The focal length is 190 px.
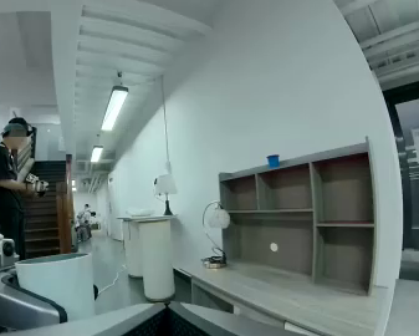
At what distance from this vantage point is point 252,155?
1.263 meters

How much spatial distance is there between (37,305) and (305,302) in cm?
80.9

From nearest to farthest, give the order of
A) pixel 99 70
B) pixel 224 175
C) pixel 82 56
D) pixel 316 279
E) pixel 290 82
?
pixel 316 279 → pixel 290 82 → pixel 224 175 → pixel 82 56 → pixel 99 70

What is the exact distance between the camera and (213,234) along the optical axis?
58.90 inches

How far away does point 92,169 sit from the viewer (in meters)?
3.830

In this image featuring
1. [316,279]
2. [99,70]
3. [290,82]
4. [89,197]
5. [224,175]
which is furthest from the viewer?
[89,197]

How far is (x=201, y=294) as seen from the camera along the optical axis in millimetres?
961

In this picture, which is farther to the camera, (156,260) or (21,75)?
(21,75)

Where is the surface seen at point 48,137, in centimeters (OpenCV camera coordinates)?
(-391.2, -99.3, 376.5)

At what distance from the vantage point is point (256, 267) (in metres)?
1.030

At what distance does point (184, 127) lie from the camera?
1.946 m

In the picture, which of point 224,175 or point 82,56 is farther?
point 82,56

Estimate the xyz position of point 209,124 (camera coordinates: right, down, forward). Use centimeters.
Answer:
(0.4, -37.3, 163.1)

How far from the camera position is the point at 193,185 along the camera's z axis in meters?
1.767

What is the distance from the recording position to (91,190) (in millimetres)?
3753

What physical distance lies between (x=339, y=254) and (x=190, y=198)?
1309mm

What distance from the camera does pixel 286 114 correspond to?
1088mm

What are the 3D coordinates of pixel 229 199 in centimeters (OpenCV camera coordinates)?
(14.1, 21.5, 130.5)

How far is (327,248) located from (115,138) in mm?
4152

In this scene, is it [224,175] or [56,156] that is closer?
[224,175]

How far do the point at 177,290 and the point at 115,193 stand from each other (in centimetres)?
298.2

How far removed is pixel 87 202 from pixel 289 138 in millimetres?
4187

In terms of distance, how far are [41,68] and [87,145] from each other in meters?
1.868
